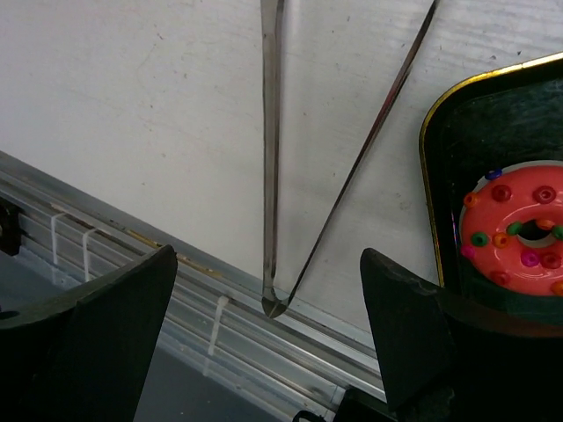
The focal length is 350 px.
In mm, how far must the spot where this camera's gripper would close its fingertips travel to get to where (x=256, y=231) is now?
116

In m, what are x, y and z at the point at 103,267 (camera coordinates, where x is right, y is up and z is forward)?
(-0.190, -0.055, 0.364)

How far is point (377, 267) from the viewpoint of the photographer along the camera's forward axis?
0.408 ft

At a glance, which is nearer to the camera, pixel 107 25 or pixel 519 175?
pixel 519 175

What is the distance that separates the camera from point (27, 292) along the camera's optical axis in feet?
1.457

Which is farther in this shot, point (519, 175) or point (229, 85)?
point (229, 85)

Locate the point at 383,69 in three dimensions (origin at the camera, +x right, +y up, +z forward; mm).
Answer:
(58, 83, 194)

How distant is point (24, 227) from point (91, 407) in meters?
0.411

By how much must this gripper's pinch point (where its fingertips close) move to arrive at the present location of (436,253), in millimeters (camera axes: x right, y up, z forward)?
(92, -4, 40)

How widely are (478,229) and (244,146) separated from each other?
157 mm

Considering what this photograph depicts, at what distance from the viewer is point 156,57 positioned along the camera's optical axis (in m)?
0.254

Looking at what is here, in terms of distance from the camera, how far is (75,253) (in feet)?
1.235

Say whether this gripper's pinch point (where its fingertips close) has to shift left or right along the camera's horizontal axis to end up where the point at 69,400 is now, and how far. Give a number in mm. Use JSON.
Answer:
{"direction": "left", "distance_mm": 42}

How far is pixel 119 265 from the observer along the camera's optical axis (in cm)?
35.3

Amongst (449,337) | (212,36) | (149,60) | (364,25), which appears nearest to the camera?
(449,337)

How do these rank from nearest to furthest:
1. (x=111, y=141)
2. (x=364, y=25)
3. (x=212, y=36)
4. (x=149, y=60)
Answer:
(x=364, y=25), (x=212, y=36), (x=149, y=60), (x=111, y=141)

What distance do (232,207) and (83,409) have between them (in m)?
0.192

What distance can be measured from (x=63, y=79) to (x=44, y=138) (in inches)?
2.74

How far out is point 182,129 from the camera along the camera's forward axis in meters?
0.264

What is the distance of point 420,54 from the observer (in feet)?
0.604

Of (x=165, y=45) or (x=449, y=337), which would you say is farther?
(x=165, y=45)

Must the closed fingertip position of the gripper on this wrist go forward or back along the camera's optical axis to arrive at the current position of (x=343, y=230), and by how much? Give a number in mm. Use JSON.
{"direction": "forward", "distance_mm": 86}

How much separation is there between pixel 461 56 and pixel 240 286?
0.732 ft

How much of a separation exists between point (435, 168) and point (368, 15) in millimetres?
92

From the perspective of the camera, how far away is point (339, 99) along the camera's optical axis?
0.209 meters

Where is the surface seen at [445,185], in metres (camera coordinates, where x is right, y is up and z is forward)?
(0.092, 0.018, 0.193)

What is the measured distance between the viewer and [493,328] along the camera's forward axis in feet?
0.212
